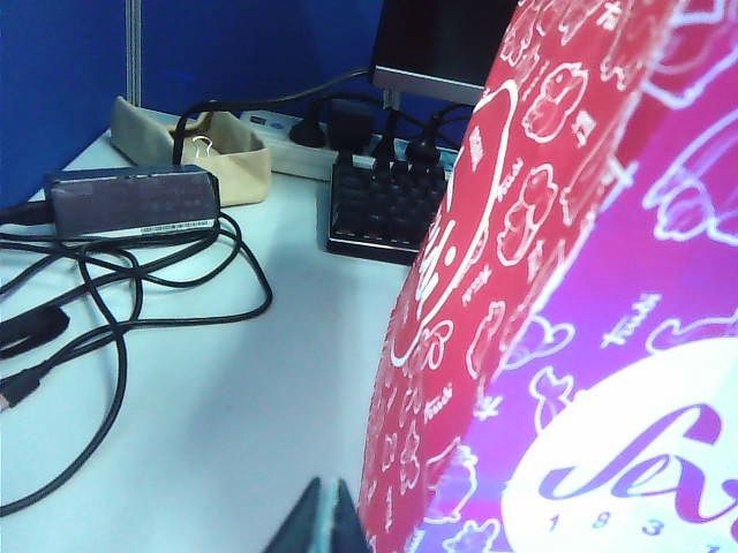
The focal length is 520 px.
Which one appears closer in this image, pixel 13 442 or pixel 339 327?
pixel 13 442

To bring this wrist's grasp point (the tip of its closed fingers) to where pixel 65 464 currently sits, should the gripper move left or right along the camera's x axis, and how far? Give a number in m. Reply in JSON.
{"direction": "left", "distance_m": 0.131}

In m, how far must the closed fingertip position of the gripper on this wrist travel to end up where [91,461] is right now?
0.195

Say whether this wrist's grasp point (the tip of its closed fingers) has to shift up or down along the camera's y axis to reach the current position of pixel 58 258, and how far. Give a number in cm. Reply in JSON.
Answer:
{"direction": "up", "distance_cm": 5.1}

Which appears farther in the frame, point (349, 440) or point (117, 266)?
point (117, 266)

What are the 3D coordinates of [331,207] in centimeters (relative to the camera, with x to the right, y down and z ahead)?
(-4.2, -6.2, 46.3)

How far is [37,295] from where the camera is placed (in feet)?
1.045

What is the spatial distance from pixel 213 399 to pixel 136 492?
6.2cm

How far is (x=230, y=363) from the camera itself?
30.9 cm

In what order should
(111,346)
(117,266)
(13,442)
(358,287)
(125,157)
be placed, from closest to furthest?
(13,442) → (111,346) → (117,266) → (358,287) → (125,157)

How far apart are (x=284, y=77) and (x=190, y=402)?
44.1 centimetres

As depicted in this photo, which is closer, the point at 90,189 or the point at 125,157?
the point at 90,189

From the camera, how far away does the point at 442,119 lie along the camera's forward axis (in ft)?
1.865

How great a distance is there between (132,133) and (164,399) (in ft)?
1.006

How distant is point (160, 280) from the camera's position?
13.83 inches

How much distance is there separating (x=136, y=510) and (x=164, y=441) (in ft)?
0.120

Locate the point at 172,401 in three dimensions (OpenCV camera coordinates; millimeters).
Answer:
(-109, 65, 278)

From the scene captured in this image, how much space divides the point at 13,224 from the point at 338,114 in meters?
0.311

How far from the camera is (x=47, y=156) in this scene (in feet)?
1.378

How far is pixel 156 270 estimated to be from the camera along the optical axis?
1.202 feet

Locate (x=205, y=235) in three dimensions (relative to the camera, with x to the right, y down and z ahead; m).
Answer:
(-0.135, -0.033, 0.411)

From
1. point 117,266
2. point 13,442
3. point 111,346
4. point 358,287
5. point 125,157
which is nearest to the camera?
point 13,442

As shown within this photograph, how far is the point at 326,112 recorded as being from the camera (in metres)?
0.580

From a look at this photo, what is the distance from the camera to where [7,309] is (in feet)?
0.995

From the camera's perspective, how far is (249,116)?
0.576 meters

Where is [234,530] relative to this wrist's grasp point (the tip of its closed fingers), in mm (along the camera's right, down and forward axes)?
(-53, 72, 134)

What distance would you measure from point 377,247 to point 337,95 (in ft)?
0.658
